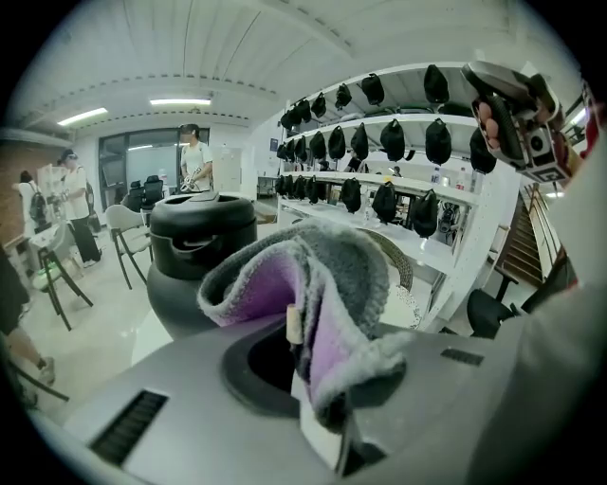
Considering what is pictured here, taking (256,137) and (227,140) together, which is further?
(256,137)

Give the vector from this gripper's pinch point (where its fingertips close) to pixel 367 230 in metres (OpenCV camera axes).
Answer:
(0.372, -0.118, 0.743)

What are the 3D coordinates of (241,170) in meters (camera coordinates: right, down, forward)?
(-2.020, -2.168, 3.934)

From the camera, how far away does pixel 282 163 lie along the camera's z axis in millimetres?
1694

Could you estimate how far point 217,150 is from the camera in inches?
129.06

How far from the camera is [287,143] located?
1.491m

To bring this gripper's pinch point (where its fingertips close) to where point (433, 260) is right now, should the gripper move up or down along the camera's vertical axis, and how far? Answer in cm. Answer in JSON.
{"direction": "down", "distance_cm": 7.0}

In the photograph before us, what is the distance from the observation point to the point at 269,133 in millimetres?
4171

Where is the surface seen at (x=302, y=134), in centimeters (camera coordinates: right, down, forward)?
(-5.0, -113.1, 131.7)

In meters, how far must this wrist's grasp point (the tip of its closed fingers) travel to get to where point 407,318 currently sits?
0.689

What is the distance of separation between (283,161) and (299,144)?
42.6 centimetres

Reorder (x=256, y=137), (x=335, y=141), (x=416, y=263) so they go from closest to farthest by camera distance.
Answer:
(x=335, y=141), (x=416, y=263), (x=256, y=137)

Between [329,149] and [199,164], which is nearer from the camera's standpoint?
[329,149]

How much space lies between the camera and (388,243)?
83.3cm

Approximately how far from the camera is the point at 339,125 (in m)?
0.977

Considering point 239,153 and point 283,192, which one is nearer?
point 283,192

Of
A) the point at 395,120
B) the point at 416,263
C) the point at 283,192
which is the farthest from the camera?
the point at 283,192

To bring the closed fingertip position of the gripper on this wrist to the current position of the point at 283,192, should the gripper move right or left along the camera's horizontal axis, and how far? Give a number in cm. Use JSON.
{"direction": "left", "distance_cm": 31.0}

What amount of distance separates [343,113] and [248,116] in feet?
11.921

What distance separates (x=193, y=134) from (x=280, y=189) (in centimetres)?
135.8

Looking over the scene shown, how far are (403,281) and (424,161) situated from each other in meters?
6.849

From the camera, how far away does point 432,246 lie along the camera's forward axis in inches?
35.26

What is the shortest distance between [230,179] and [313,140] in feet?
11.991

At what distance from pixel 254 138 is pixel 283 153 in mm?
3583

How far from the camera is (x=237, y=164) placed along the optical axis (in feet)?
12.366

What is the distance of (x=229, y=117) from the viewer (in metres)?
3.197

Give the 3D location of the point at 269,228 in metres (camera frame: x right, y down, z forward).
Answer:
(-0.738, -0.243, 2.797)
